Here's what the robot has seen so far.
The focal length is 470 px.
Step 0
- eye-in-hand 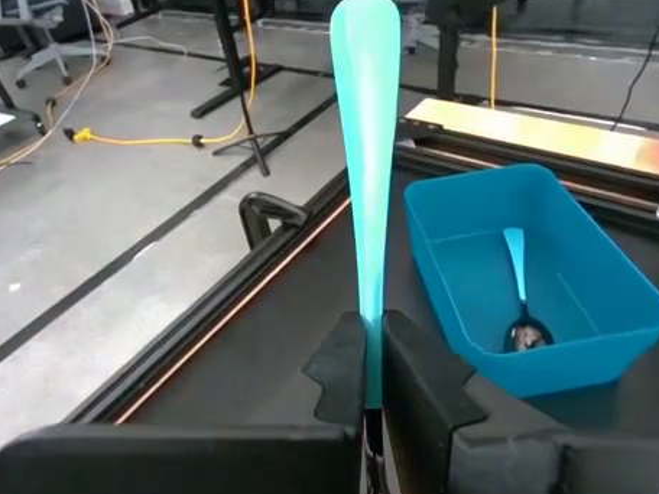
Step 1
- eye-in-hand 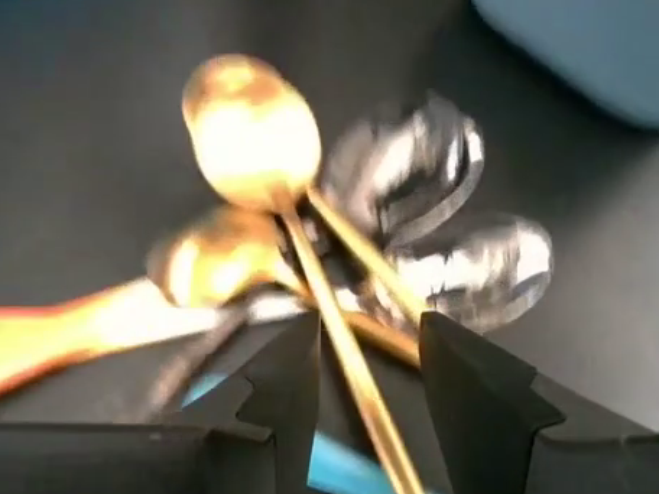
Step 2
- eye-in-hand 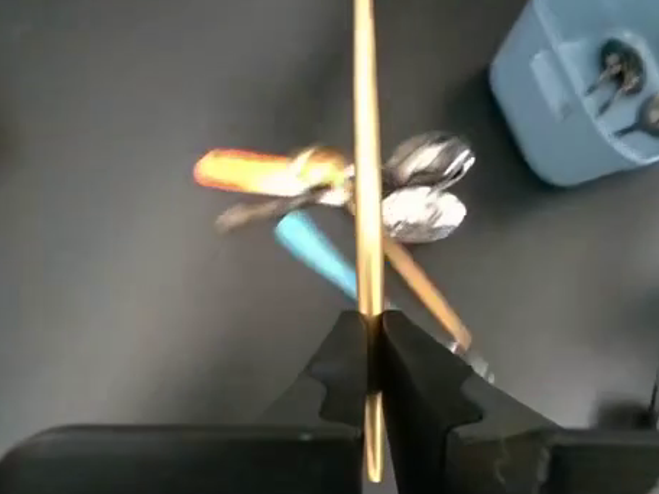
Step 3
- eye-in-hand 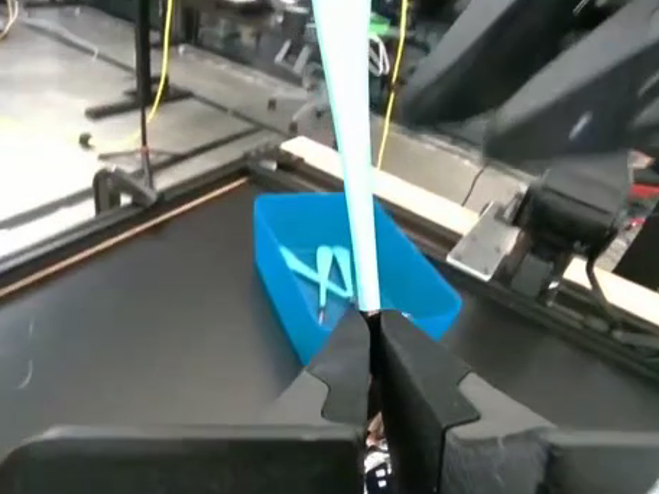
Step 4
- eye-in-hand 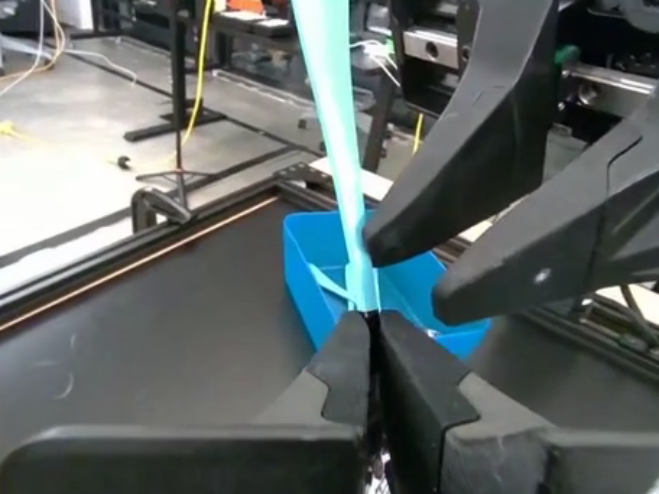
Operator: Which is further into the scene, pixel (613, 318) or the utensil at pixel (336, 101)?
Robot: Pixel (613, 318), it's more distant.
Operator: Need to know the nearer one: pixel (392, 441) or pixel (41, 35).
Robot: The closer one is pixel (392, 441).
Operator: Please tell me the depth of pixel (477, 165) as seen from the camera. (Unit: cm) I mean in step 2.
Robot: Roughly 34.0 centimetres.
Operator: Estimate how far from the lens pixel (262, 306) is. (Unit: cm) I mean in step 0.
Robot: 40.2 centimetres from the camera.
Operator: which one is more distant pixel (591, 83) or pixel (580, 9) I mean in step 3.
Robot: The farther one is pixel (580, 9).
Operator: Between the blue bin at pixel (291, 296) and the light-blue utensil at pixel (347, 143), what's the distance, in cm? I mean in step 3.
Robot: Roughly 27.8 centimetres.
